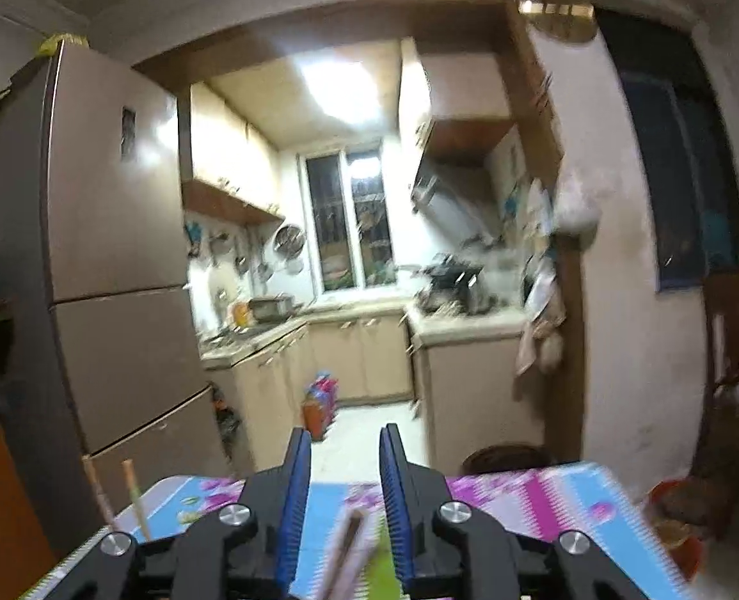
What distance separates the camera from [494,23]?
130.0 centimetres

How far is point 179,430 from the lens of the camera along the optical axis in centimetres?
99.9

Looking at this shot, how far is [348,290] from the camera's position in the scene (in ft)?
11.733

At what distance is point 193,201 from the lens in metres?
2.143

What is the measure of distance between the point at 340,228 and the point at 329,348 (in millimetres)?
1158

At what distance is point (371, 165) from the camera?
11.485ft

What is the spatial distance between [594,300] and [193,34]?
73.01 inches

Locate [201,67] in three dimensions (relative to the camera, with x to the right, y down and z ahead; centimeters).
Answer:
(-71.1, -105.4, 139.7)

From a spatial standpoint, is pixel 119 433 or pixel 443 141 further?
pixel 443 141

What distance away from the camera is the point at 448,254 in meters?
3.322

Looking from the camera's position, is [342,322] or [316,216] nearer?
[342,322]

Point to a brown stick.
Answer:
(344,553)

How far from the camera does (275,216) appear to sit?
312.7cm

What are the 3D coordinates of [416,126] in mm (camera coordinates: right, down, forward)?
(252, -904, 1895)

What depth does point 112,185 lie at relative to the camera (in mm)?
840

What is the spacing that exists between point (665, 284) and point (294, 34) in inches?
69.85

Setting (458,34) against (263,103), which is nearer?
(458,34)

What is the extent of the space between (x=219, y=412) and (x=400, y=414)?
5.120 feet
